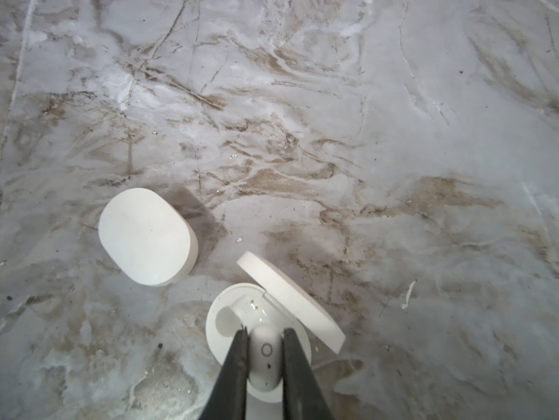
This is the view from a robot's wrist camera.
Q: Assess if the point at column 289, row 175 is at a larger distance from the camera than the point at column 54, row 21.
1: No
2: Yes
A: 1
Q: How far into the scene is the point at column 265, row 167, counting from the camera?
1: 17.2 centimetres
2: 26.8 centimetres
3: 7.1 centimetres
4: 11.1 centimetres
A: 1
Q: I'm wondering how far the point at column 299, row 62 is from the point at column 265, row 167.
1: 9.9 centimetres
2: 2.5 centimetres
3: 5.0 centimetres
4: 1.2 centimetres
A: 1
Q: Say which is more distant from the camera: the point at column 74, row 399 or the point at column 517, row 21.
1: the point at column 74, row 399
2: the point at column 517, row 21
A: 2
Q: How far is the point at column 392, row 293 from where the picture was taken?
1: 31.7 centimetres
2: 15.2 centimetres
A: 2
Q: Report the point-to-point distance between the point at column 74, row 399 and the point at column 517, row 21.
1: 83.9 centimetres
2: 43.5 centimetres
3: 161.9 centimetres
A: 2
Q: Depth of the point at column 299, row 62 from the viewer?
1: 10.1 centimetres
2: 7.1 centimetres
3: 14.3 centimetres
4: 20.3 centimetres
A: 4
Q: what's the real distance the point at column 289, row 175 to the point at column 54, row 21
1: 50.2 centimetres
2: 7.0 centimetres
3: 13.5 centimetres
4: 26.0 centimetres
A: 4
